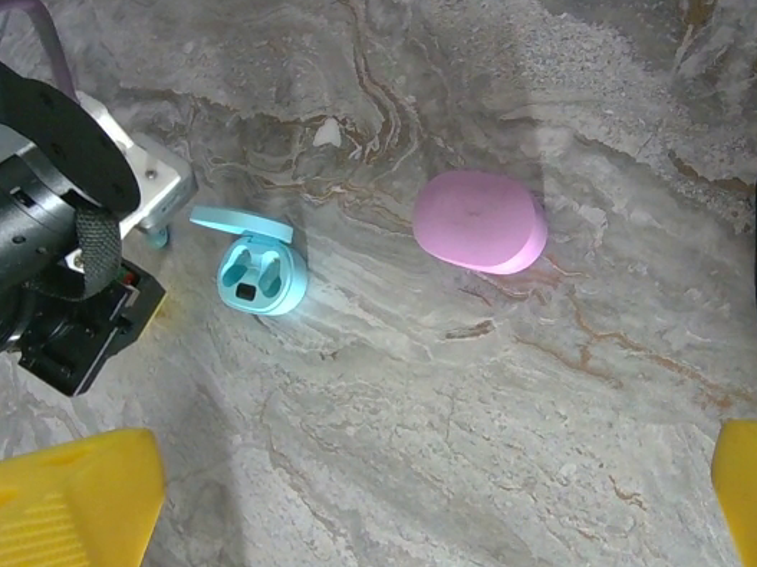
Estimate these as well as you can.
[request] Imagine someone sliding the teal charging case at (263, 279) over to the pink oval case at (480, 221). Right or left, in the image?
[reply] Right.
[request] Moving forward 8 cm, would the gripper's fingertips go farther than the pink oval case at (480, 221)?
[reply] No.
